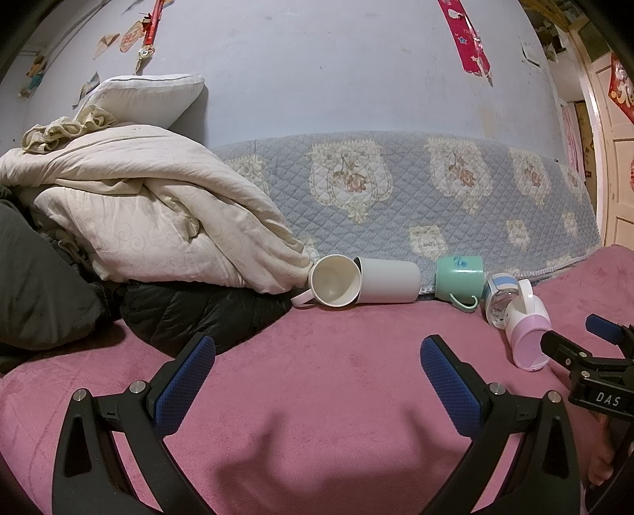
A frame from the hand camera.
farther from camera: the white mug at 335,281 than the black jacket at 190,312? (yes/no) yes
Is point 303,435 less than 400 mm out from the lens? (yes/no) yes
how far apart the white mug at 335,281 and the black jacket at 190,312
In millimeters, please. The distance is about 225 mm.
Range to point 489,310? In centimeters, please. Depth: 31.4 cm.
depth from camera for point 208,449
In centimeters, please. It's about 13.3 cm away.
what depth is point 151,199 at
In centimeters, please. About 27.8 cm.
